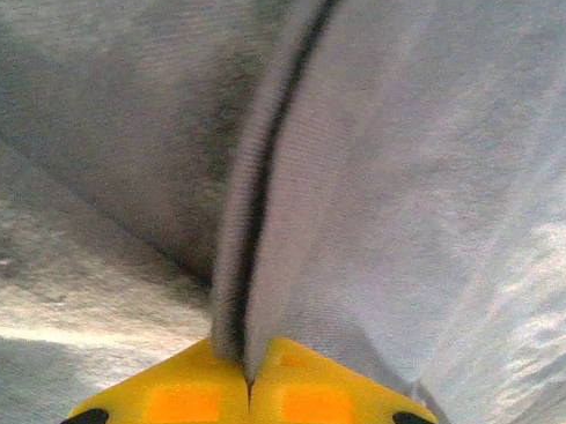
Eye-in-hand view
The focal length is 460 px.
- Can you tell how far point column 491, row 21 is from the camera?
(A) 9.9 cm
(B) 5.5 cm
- (A)
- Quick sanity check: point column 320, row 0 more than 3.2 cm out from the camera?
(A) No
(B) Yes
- (B)
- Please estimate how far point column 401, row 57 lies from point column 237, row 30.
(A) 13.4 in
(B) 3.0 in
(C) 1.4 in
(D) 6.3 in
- (C)
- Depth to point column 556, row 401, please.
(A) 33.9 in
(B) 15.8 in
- (B)
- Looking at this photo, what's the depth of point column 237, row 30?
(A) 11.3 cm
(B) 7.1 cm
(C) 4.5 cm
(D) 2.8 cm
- (B)
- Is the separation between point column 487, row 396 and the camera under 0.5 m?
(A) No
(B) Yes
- (B)
